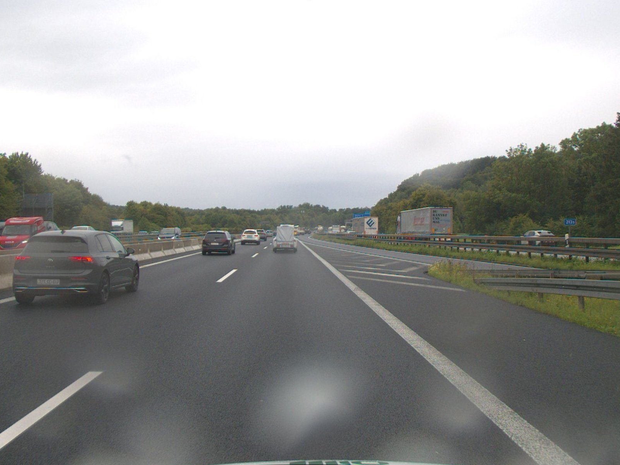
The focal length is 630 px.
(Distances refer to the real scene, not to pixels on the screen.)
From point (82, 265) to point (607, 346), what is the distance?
8.79 meters

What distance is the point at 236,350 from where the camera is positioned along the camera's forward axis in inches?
318

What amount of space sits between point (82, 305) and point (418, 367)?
706 centimetres

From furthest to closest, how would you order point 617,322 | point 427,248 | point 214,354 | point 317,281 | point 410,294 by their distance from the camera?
1. point 427,248
2. point 317,281
3. point 410,294
4. point 617,322
5. point 214,354

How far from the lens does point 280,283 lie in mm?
18524

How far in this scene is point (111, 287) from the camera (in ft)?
42.8

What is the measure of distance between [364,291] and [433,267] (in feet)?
30.1

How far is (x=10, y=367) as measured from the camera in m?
7.02

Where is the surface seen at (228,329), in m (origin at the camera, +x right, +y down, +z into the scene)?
(-1.26, 1.42, 9.64)

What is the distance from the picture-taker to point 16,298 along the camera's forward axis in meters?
11.3

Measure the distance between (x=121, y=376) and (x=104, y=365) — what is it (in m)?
0.56

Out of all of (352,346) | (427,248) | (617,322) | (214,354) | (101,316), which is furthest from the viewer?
(427,248)

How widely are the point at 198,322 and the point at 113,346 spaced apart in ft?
7.57

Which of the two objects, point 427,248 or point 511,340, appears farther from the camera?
point 427,248

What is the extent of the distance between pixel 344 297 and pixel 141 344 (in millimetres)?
7125

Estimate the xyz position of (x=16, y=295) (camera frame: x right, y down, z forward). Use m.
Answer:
(-5.19, 1.06, 11.04)

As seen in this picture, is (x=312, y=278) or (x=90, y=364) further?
(x=312, y=278)

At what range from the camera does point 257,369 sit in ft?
22.9

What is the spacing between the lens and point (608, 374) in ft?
22.7

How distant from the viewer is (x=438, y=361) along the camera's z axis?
7431 millimetres

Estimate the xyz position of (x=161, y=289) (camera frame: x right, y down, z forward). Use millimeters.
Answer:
(-3863, 1405, 16191)

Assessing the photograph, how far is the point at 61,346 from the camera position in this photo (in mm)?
8271

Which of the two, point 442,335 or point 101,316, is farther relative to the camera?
point 101,316
